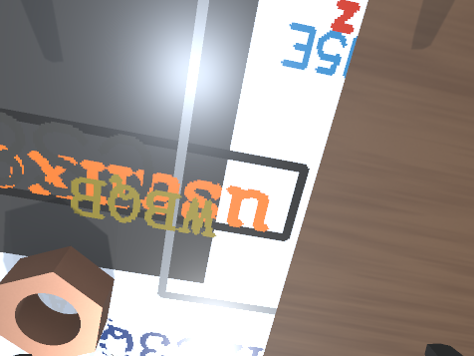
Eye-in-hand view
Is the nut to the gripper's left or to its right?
Left

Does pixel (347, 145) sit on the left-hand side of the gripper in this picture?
No

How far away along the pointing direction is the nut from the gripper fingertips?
0.056 meters

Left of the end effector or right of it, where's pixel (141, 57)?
Left

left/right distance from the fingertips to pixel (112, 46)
Left 0.037 meters

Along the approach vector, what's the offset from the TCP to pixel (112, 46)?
0.065 meters

